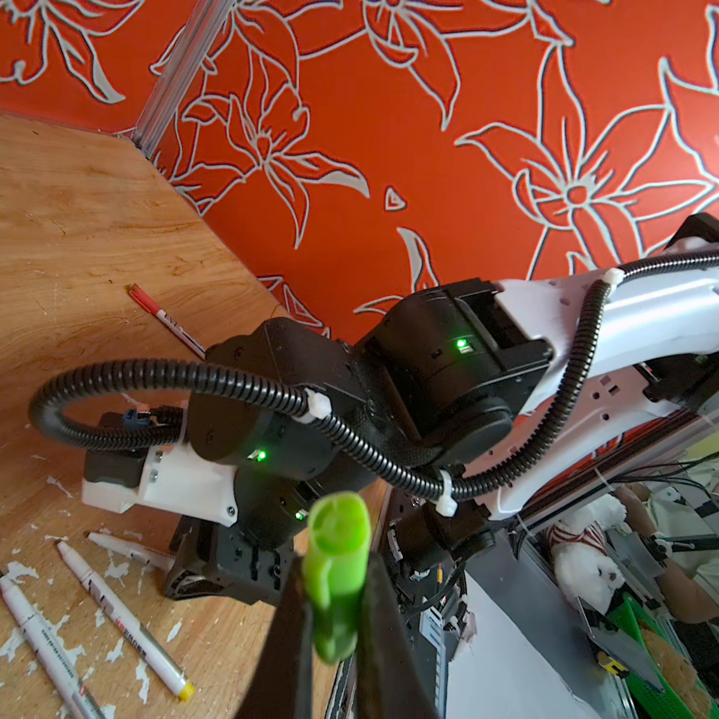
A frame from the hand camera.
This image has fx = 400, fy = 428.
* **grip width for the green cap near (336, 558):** 1.2 centimeters
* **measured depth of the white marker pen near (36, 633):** 23.6 centimeters
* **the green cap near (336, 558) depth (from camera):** 7.2 centimeters
